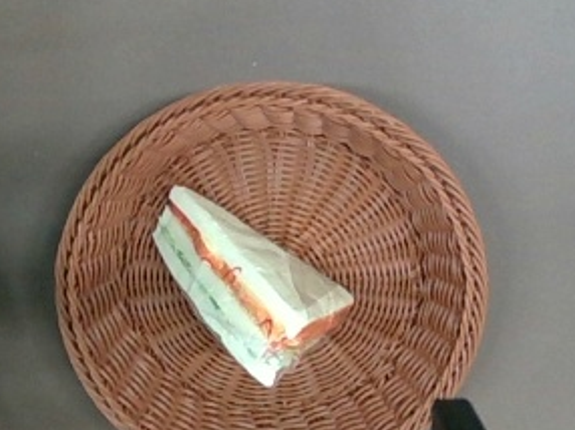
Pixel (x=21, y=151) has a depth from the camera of 56.3 cm.
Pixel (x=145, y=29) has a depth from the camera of 54.0 cm.
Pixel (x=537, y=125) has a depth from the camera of 55.9 cm.
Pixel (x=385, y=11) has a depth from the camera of 53.7 cm.
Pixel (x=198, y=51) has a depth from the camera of 54.4 cm.
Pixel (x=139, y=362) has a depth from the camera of 58.2 cm.
